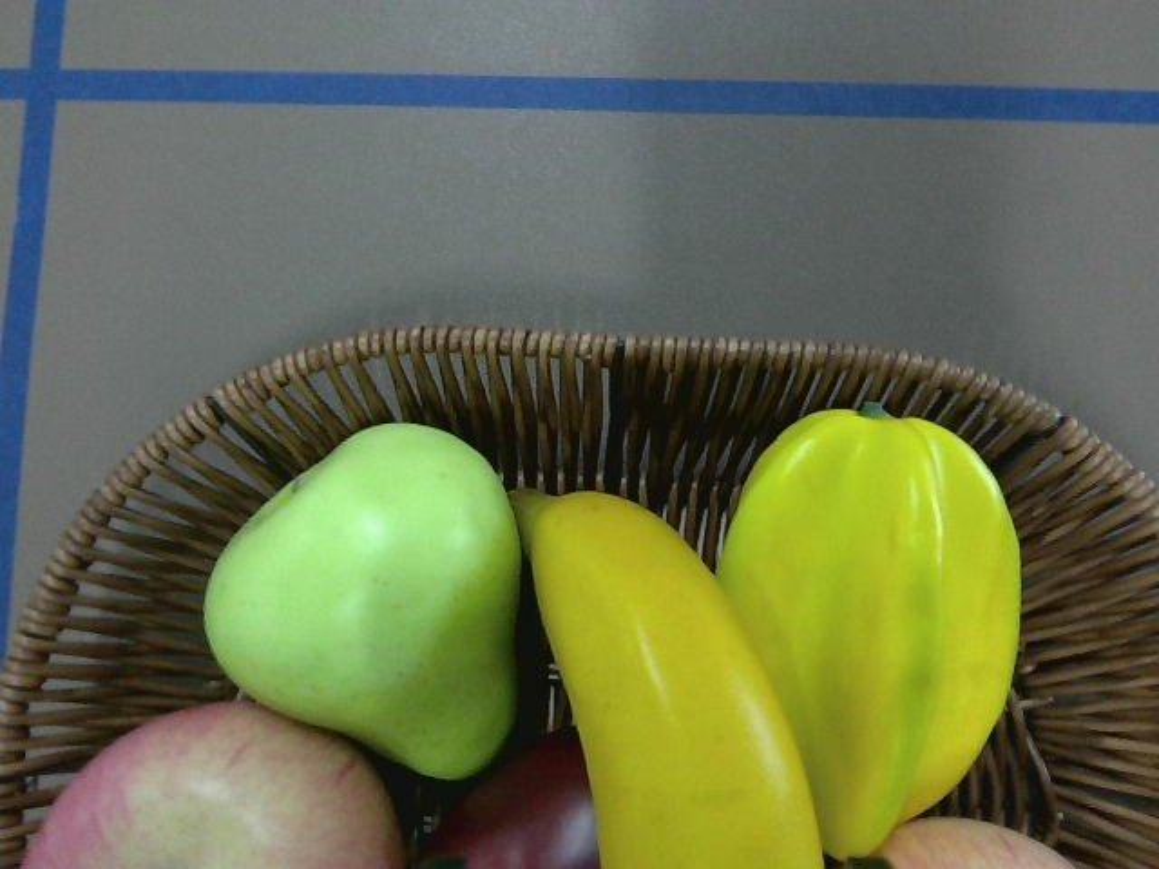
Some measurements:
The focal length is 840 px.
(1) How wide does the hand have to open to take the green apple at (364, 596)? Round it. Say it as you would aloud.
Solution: seven centimetres
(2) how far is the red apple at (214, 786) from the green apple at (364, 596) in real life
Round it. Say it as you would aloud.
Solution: five centimetres
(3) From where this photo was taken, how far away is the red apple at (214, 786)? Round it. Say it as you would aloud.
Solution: eighteen centimetres
